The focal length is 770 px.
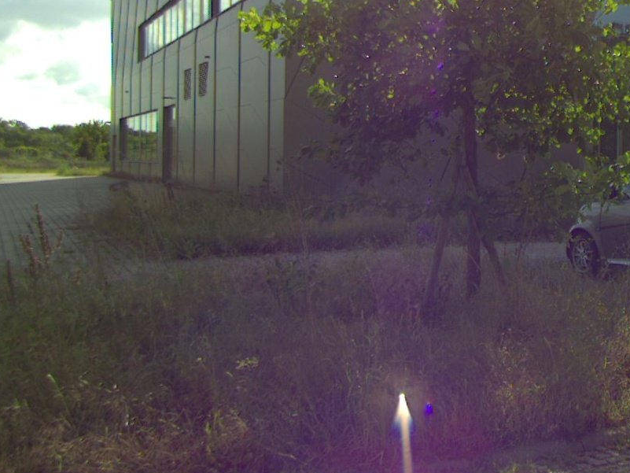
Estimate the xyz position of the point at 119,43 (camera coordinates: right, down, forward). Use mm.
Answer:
(-10079, -9728, 41685)

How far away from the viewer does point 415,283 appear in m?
7.38

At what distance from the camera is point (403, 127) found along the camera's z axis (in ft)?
24.6

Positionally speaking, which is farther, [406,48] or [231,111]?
[231,111]

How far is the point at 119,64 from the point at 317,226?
3352cm

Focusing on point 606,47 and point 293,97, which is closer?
point 606,47

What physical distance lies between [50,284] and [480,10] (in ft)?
14.8

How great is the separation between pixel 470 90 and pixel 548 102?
1.77 meters

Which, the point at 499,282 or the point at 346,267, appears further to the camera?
the point at 346,267

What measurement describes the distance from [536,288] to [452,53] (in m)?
3.22

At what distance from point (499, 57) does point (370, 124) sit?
1.80 m

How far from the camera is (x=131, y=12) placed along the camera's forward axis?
38861 millimetres

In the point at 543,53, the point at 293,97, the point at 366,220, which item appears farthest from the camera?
the point at 293,97

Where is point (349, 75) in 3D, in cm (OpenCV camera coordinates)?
(30, -134, 672)

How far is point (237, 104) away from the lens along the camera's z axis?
22.8 meters

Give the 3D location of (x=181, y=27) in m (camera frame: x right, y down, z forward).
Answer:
(-4.86, -7.38, 28.93)

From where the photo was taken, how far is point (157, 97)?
107 feet

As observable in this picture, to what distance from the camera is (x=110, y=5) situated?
149ft

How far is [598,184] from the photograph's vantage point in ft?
20.1

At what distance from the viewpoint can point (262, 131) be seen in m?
20.5

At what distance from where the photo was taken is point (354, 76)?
6739 mm

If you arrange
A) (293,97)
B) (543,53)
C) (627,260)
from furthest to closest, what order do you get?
(293,97) > (627,260) > (543,53)

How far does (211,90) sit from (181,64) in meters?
4.32
